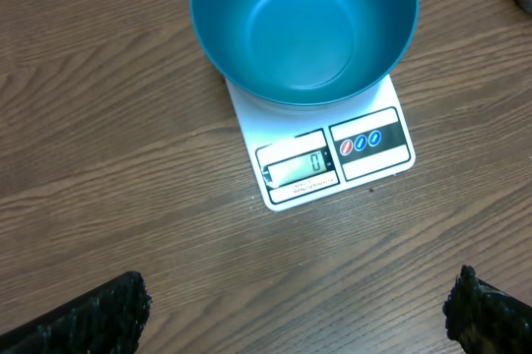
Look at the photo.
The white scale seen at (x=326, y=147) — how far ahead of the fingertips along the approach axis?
214 mm.
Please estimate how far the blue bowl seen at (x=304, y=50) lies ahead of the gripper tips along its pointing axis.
246 mm.
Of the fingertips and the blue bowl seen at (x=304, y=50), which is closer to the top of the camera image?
The blue bowl seen at (x=304, y=50).
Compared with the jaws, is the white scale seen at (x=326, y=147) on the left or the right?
Right.
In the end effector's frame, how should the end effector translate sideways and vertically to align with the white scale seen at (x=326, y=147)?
Right by 21 mm, then down by 36 mm.
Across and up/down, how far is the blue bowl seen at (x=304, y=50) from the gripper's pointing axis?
Right by 1 mm, then up by 48 mm.
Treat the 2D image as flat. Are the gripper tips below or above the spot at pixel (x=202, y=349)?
Above.
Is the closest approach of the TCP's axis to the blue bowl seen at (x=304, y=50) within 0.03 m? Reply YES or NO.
NO.
